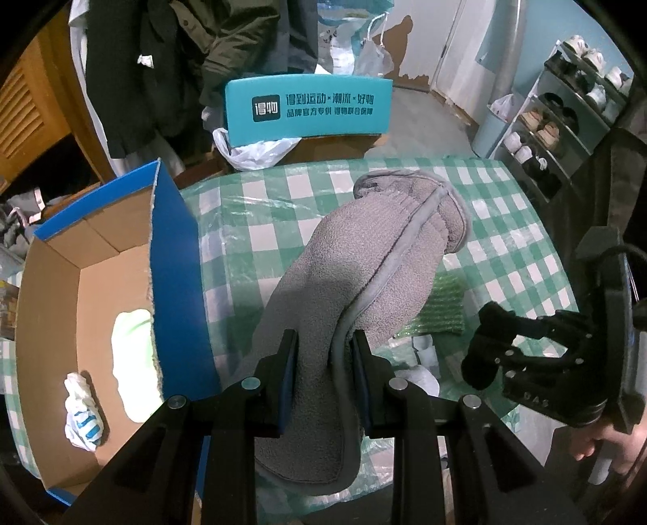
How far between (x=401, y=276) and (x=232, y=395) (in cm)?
10.5

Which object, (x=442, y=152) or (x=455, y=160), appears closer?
(x=455, y=160)

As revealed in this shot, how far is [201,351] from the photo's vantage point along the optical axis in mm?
186

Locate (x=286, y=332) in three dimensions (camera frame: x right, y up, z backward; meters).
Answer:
(-0.016, -0.028, -0.110)

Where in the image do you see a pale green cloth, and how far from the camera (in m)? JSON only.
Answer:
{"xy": [134, 355], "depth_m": 0.199}

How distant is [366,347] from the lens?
99 millimetres

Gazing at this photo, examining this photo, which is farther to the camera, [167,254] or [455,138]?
[455,138]

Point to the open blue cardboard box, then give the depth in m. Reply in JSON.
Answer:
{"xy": [178, 250], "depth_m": 0.192}

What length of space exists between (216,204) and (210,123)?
0.351 meters

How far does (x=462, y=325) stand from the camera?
26.8 cm

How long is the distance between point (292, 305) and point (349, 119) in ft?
1.526

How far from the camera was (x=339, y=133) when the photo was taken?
1.521 feet

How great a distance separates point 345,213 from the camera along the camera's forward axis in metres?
0.147

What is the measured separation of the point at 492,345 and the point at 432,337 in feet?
0.357

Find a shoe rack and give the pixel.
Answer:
(566,113)

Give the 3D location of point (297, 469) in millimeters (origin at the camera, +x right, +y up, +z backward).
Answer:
(-11, -87, -83)

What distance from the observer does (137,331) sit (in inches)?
8.12

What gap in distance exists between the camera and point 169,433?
49 millimetres

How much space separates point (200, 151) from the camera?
2.248 feet

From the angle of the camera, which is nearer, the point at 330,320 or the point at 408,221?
the point at 330,320
